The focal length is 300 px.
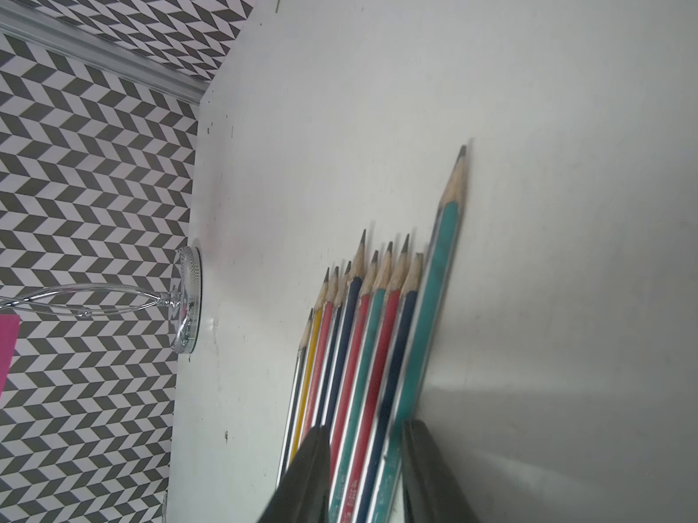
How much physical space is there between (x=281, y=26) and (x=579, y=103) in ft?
0.805

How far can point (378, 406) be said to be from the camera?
10.6 cm

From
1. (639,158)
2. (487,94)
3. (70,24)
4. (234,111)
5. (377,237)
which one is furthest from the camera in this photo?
(70,24)

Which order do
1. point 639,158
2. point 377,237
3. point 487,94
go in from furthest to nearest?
point 377,237 → point 487,94 → point 639,158

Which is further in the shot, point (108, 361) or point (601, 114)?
point (108, 361)

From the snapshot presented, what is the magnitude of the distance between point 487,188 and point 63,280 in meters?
0.595

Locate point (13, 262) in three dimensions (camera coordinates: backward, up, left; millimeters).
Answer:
(-415, -2, 469)

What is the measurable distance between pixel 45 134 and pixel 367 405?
22.38 inches

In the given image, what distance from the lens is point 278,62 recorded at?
0.236 metres

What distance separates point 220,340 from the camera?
0.294 m

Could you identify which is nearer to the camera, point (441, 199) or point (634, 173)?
point (634, 173)

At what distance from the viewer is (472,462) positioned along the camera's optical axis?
8.1cm

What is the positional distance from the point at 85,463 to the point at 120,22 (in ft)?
2.006

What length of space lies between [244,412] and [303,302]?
4.75 inches

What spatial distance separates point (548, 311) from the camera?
2.78 inches

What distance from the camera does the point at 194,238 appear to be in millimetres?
461

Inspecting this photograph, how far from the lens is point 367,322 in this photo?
0.384 ft

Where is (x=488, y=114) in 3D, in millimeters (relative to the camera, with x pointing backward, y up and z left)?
(-89, 40, -41)

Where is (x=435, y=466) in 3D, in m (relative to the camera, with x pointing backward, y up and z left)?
(-0.071, -0.047, -0.021)

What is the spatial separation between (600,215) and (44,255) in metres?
0.618

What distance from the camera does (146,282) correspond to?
50.4cm

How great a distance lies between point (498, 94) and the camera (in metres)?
0.088
